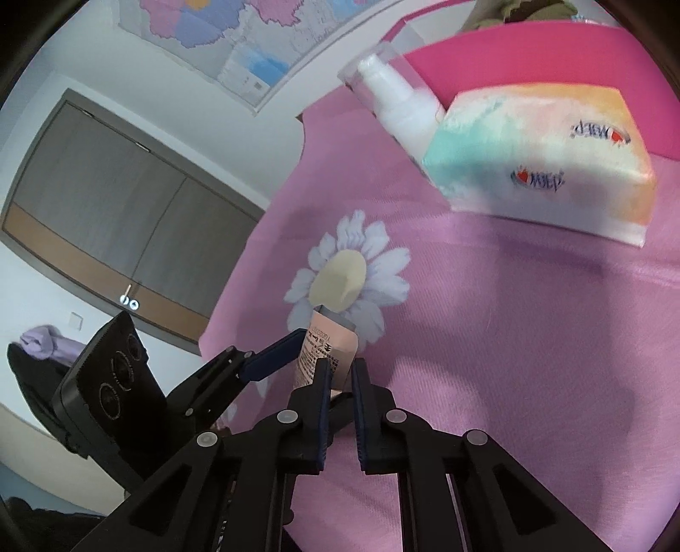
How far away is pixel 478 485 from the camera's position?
0.156 ft

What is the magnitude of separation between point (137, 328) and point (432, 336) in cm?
146.5

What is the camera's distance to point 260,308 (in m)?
0.299

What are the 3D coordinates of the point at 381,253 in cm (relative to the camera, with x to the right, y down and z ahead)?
(3.0, -3.4, 19.5)

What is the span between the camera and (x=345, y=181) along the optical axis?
28.5 cm

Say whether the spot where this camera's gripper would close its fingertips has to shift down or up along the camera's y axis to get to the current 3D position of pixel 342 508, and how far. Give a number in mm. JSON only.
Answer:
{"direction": "down", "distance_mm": 93}

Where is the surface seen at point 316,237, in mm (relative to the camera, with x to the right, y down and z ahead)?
(-27, -66, 274)

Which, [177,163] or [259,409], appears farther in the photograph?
[177,163]

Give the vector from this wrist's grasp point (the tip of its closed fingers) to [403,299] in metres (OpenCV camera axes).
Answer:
(0.038, -0.036, 0.034)

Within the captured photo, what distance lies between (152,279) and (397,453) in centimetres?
143.2

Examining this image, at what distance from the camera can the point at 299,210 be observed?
0.340m

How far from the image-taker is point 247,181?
3.922 feet

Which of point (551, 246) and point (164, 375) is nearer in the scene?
point (551, 246)

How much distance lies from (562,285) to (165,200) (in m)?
1.461

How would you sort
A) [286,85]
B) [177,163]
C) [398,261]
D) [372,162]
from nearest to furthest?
[398,261], [372,162], [286,85], [177,163]

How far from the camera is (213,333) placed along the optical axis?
391 millimetres

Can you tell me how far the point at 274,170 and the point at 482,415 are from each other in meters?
1.055

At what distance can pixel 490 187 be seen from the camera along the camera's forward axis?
10.4cm

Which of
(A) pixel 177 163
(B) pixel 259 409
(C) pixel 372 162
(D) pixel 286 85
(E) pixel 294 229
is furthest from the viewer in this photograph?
(A) pixel 177 163

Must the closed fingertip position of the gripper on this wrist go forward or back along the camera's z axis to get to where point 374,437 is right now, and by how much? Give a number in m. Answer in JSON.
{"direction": "back", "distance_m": 0.058}

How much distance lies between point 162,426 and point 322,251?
20.6 cm

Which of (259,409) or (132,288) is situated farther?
(132,288)

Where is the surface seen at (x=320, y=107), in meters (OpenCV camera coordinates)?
(-0.043, -0.385, 0.423)

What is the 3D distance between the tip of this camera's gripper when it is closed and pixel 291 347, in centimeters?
5.8

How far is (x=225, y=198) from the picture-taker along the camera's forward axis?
1.227 metres

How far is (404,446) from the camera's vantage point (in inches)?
2.67

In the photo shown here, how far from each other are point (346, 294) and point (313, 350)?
79mm
